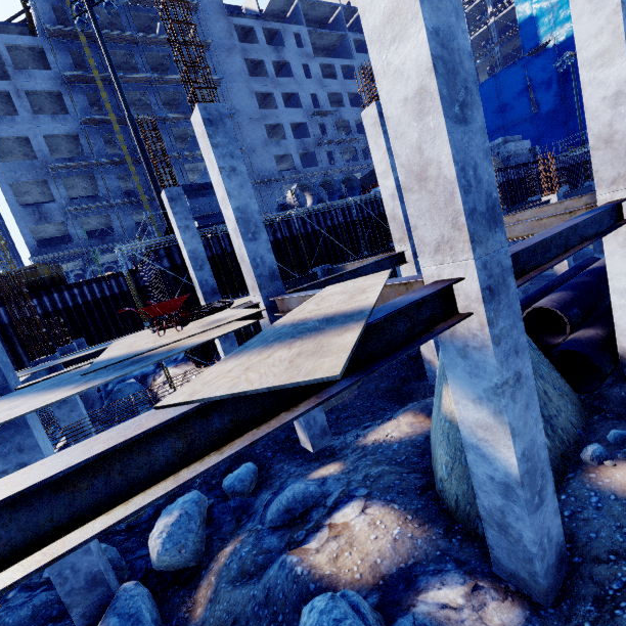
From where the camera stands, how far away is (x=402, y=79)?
2957mm

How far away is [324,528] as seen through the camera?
548cm

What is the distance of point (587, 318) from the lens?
297 inches

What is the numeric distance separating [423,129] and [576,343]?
242 inches

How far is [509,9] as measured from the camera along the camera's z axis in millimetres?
49235

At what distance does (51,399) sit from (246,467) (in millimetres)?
6053

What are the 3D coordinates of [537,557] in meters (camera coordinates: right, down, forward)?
(2.43, 2.65, 3.48)

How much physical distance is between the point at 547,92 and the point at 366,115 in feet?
181

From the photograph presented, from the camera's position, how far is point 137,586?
578cm

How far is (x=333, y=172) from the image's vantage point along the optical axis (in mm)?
49270

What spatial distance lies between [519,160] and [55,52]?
152 ft

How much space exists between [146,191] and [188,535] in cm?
3786

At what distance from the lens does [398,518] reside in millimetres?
5407

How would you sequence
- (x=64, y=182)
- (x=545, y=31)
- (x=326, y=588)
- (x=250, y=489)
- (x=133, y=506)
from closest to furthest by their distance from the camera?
(x=133, y=506) < (x=326, y=588) < (x=250, y=489) < (x=64, y=182) < (x=545, y=31)

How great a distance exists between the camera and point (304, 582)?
14.7 feet

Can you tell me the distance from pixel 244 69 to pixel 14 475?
5221cm

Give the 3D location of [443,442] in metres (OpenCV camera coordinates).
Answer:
(2.35, 2.33, 5.83)

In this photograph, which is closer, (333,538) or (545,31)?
(333,538)

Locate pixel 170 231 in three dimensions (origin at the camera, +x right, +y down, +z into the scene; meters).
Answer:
(-6.83, -3.88, 15.80)

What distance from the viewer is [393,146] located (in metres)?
3.26

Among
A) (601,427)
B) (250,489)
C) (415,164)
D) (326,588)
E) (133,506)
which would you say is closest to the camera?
(133,506)

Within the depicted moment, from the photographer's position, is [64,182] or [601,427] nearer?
[601,427]
